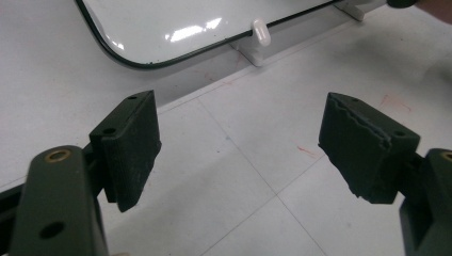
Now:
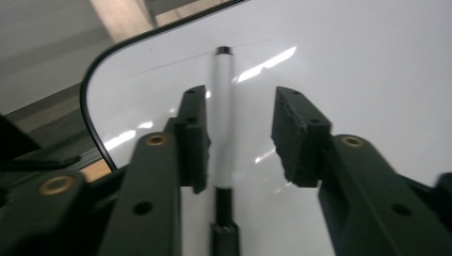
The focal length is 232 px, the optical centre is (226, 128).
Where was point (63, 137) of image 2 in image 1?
out of view
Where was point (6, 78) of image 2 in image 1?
out of view
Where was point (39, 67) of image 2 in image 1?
out of view
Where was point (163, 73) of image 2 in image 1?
out of view
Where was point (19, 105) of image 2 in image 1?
out of view
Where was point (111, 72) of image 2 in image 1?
out of view
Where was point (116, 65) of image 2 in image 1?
out of view
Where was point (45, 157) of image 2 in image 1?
out of view
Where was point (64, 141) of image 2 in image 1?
out of view
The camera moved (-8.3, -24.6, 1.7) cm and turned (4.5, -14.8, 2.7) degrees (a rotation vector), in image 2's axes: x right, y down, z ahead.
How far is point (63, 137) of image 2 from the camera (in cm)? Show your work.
Match in image 1: out of view, so can't triangulate
Estimated depth ≈ 119.7 cm
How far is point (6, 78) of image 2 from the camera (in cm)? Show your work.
Match in image 1: out of view, so can't triangulate
Estimated depth ≈ 107.2 cm
